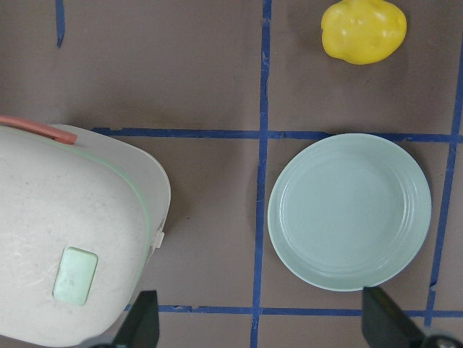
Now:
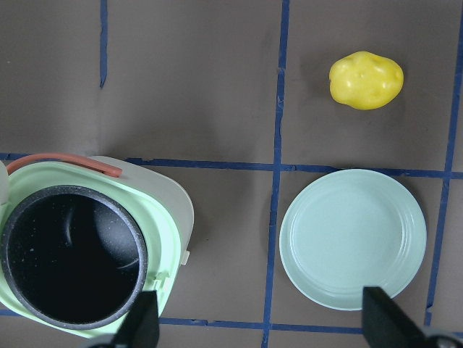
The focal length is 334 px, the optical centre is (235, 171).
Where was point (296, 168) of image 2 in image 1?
[285, 135]
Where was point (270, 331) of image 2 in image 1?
[260, 316]
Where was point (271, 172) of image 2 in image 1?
[257, 141]
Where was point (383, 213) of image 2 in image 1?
[382, 183]
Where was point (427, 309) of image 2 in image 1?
[430, 288]
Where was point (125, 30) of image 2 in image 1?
out of view
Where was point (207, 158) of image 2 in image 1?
[184, 126]
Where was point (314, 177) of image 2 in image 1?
[305, 144]
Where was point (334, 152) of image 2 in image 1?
[328, 116]
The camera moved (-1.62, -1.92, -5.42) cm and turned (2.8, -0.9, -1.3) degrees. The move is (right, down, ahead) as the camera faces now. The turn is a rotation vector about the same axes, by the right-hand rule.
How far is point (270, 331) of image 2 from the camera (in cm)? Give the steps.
Same point in image 1: (260, 316)
Lens distortion: small
Without the rotation = (260, 316) rotated by (-2.8, 0.9, 1.3) degrees = (262, 337)
Disparity in x = 262 - 270 = -8 px, too small to triangulate
Depth by eye ≈ 50.7 cm
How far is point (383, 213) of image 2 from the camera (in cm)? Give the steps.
Same point in image 1: (382, 183)
Lens distortion: small
Without the rotation = (382, 183) rotated by (-2.8, 0.9, 1.3) degrees = (388, 203)
Disparity in y = 203 - 213 = -10 px
Pixels from centre = 203 - 171 = 32 px
Depth = (focal length · move down - pixels from centre · move ahead) / disparity = (334 · (-1.92) - 32 · (-5.42)) / (-10) = (-641.28 - (-173.44)) / (-10) = -467.84 / (-10) = 46.8 cm
